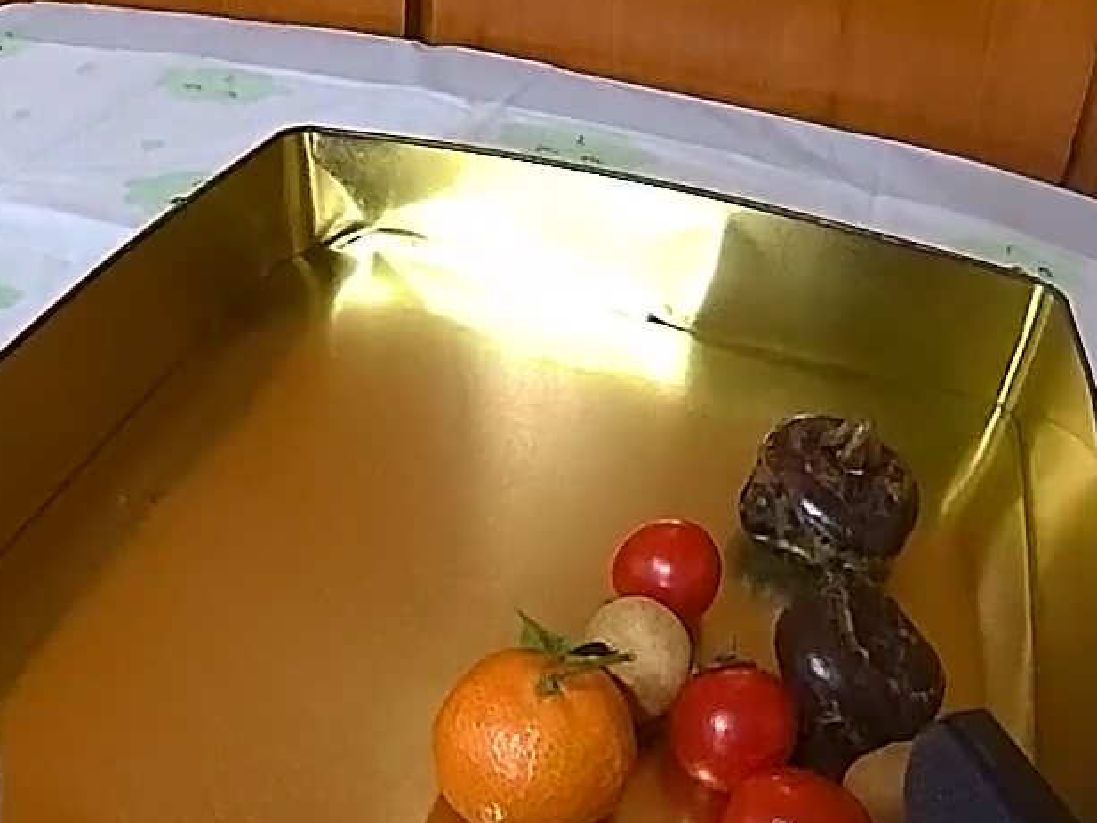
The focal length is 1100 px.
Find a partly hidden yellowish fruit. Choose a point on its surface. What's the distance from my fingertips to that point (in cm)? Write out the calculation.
Where the fingertips would meet: pixel (441, 665), depth ≈ 13.1 cm
Partly hidden yellowish fruit: pixel (658, 647), depth ≈ 23.4 cm
Ahead = object depth − fingertip depth = 23.4 − 13.1 = 10.3 cm
Right of the fingertips ≈ 4.8 cm
Down from the fingertips ≈ 2.4 cm
Distance = √(ahead² + right² + down²) = √(10.3² + 4.8² + 2.4²) = 11.6 cm
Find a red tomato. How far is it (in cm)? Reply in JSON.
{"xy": [797, 816], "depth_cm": 19.7}
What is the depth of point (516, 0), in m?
0.587
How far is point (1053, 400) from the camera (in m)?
0.293
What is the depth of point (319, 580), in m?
0.280
